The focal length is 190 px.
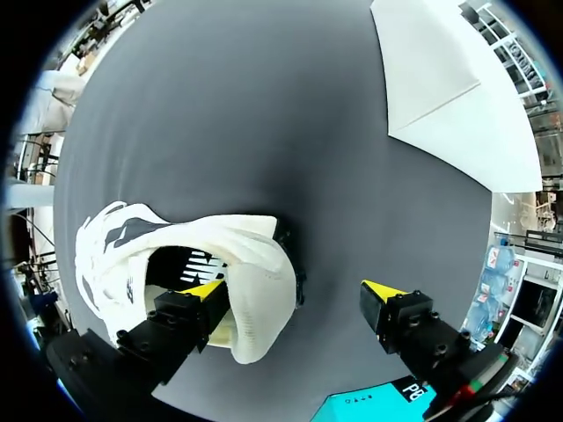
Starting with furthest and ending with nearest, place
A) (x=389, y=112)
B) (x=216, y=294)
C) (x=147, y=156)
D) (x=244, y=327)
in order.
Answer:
(x=389, y=112) → (x=147, y=156) → (x=216, y=294) → (x=244, y=327)

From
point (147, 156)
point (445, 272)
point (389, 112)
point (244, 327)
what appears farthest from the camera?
point (445, 272)

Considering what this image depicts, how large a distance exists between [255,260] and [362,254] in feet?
0.435

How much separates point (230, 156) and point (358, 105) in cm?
15.5

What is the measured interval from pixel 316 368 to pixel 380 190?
24.7cm

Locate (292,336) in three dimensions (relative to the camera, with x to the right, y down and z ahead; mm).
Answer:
(-3, 140, 183)

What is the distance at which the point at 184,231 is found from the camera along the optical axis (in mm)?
98

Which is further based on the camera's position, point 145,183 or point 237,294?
point 145,183

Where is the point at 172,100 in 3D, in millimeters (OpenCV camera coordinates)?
(-150, -142, 156)

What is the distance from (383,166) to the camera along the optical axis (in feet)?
0.604

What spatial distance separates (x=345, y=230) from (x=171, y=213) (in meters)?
0.184

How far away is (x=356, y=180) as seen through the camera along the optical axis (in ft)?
0.596

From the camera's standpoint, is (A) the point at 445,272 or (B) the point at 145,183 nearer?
(B) the point at 145,183

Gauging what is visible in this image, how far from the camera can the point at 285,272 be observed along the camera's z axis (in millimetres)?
104

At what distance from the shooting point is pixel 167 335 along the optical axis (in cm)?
4.9

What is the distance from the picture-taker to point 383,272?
190 millimetres

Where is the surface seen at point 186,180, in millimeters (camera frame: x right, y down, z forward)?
(-112, -37, 164)

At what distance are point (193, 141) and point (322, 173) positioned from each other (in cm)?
14.0

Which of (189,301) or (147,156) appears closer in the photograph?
(189,301)

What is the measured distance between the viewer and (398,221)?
18.9 centimetres

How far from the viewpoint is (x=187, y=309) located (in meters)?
0.064

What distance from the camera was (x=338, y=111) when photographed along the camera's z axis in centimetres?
17.7

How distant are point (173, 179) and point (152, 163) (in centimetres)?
4.1
